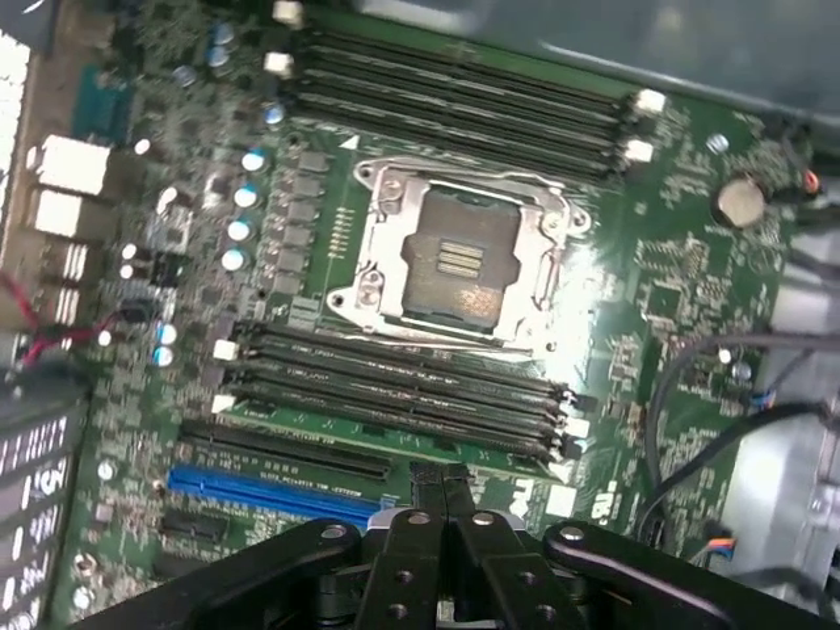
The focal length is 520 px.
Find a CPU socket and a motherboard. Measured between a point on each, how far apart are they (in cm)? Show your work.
CPU socket: at (460, 265), depth ≈ 21.9 cm
Motherboard: at (403, 246), depth ≈ 21.7 cm
Offset across the image ≈ 2.5 cm
Depth offset = 21.9 - 21.7 = 0.2 cm
Total distance = sqrt(offset across the image^2 + depth offset^2) = sqrt(2.5^2 + 0.2^2) = 2.5 cm
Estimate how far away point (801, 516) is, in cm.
24.4
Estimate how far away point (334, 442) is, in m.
0.224
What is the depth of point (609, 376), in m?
0.227
